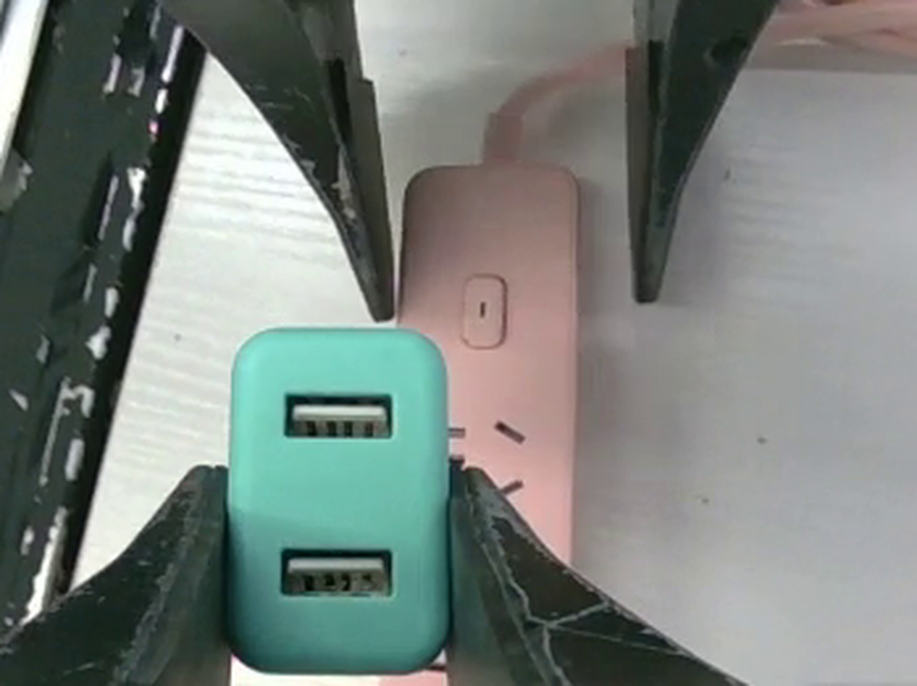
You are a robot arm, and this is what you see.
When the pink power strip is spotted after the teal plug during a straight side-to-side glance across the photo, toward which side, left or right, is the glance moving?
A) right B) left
A)
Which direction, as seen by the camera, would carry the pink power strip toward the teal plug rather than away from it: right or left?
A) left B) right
A)
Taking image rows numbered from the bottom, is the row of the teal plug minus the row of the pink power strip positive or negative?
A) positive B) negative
B)
